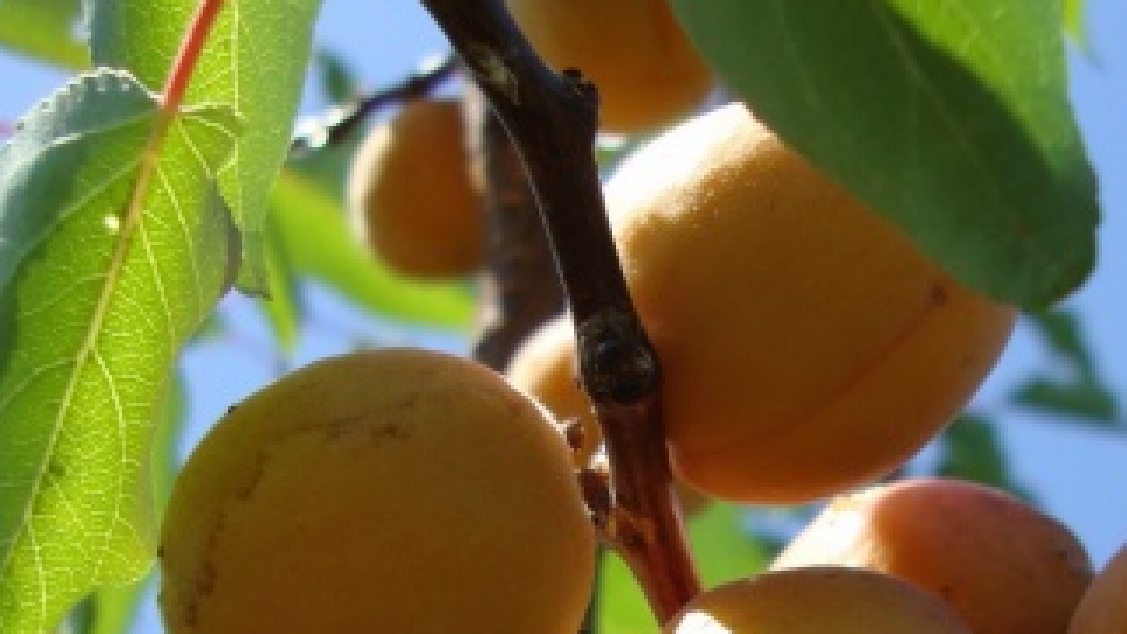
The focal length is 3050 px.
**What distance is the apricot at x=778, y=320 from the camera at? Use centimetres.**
31.5 cm

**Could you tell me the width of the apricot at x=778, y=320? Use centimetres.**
4.3 cm

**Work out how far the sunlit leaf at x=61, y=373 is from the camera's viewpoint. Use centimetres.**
29.9 cm

